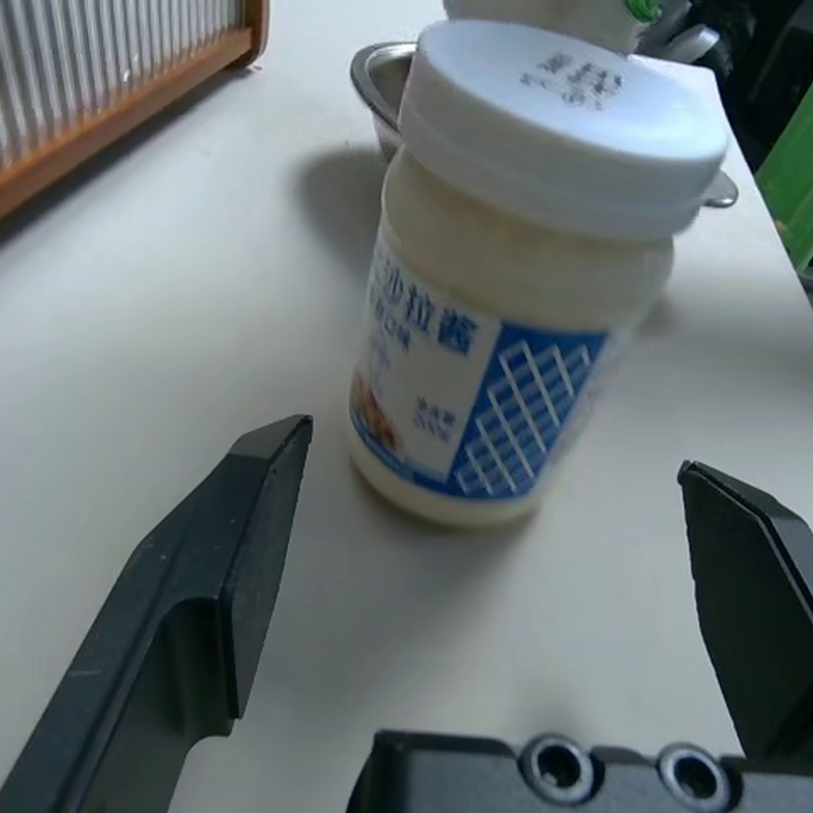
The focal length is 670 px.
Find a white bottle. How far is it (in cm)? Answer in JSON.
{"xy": [554, 161], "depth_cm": 10.2}
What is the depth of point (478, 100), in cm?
10.3
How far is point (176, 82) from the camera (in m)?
0.289
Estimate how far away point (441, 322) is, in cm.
12.5
